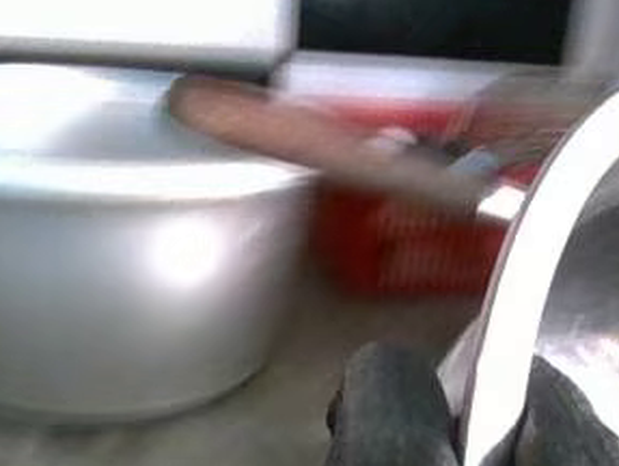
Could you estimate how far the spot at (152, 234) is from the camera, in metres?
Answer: Roughly 0.342m.
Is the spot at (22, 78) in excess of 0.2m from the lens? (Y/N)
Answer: Y
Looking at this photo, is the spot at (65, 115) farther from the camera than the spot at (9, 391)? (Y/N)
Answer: Y
